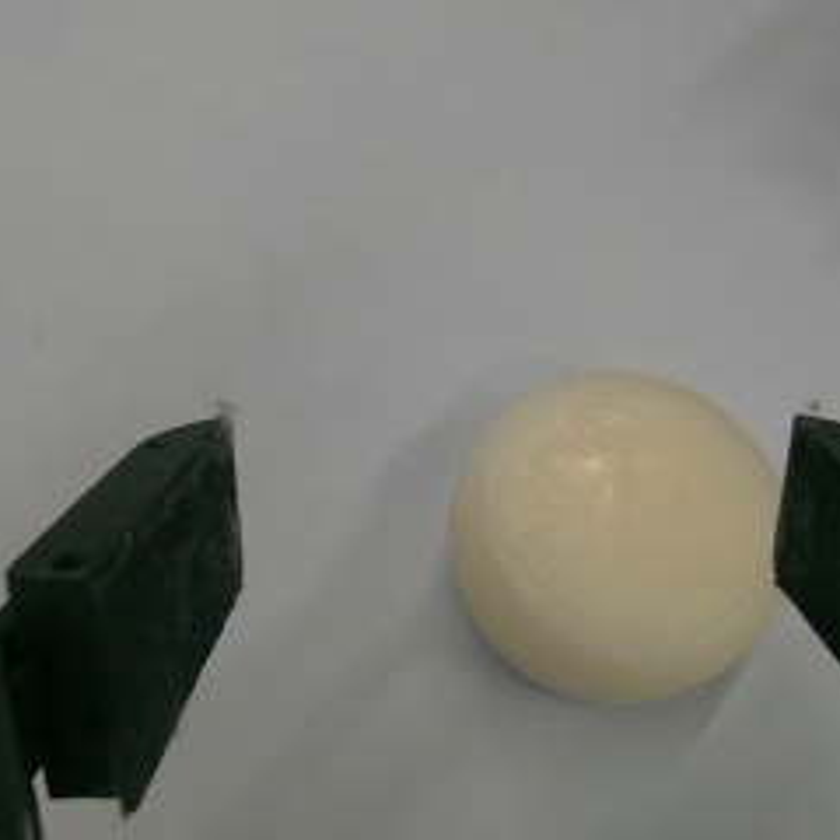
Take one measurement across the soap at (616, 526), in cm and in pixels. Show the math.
Physical size ≈ 6.5 cm
Opposite edges: (616, 376), (616, 701)
Size in pixels = 701 - 376 = 325 px
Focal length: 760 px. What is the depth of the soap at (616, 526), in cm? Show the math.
Depth = focal length × physical size / size in pixels = 760 × 6.5 / 325 = 15.2 cm
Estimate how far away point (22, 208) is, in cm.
23.3
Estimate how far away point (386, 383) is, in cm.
20.1
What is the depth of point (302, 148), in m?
0.247
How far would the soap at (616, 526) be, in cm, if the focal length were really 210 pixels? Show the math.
Depth = focal length × physical size / size in pixels = 210 × 6.5 / 325 = 4.2 cm
